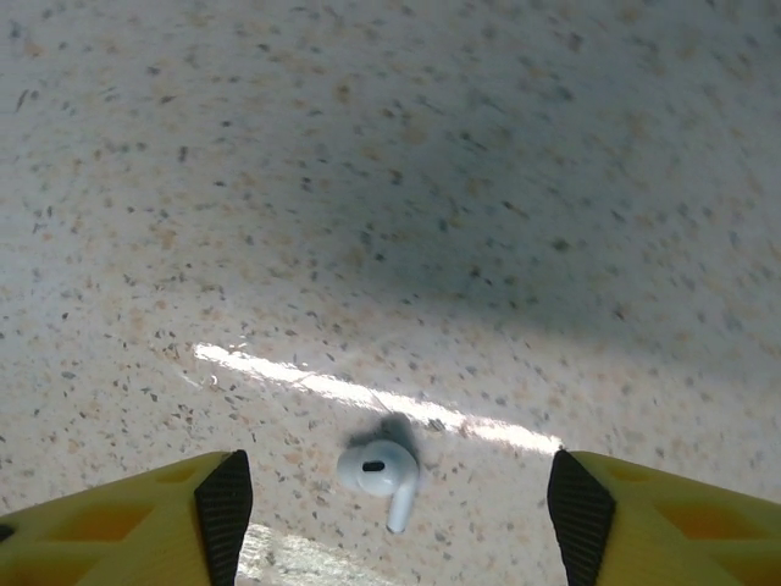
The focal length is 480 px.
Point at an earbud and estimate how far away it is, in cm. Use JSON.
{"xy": [381, 469], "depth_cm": 13.0}
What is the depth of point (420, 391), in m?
0.138
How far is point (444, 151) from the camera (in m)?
0.121
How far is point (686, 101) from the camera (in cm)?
11.2
